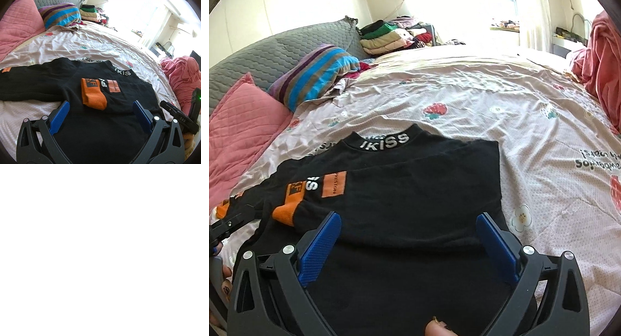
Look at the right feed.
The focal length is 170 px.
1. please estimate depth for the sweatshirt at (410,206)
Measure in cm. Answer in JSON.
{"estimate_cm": 20.2}
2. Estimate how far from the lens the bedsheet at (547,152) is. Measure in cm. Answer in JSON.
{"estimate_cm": 22.1}
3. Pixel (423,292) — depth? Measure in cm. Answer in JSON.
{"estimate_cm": 12.5}
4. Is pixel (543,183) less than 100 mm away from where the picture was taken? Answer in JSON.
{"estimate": false}
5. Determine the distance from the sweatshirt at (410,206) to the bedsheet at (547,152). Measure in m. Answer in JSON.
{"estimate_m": 0.244}
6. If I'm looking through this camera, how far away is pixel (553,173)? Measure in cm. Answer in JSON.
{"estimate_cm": 19.2}
